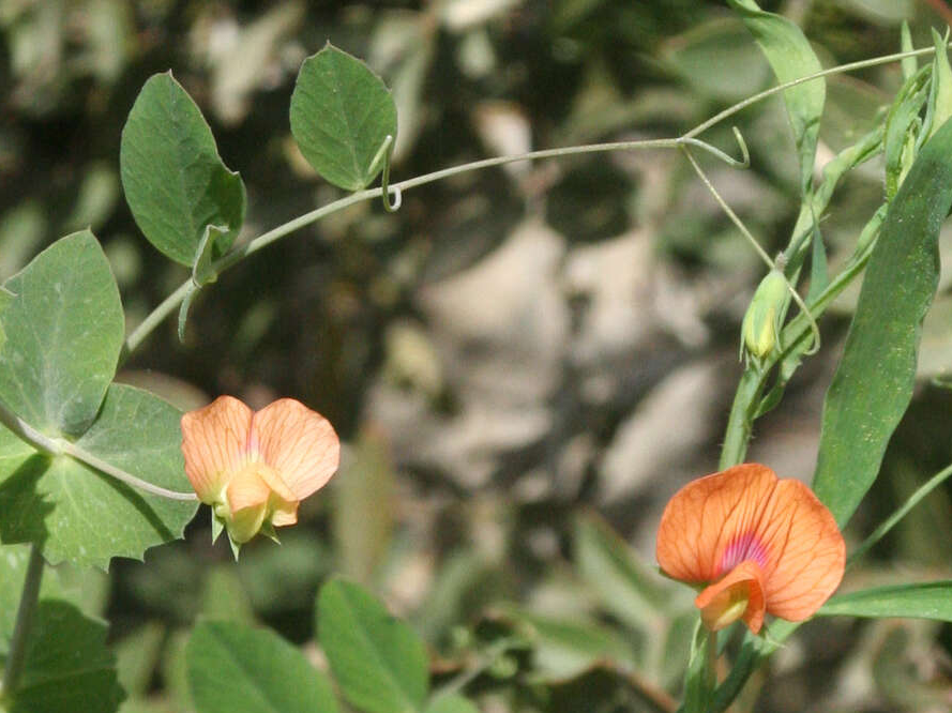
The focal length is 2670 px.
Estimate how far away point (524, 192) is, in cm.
32.8
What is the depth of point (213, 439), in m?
0.177
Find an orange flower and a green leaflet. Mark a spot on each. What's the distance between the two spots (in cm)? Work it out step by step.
Orange flower: at (752, 546), depth ≈ 18.0 cm
Green leaflet: at (900, 307), depth ≈ 18.1 cm
Difference across the image ≈ 1.9 cm
Depth difference = 18.1 - 18.0 = 0.1 cm
Total distance = √(difference across the image² + depth difference²) = √(1.9² + 0.1²) = 1.9 cm
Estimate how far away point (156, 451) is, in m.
0.185
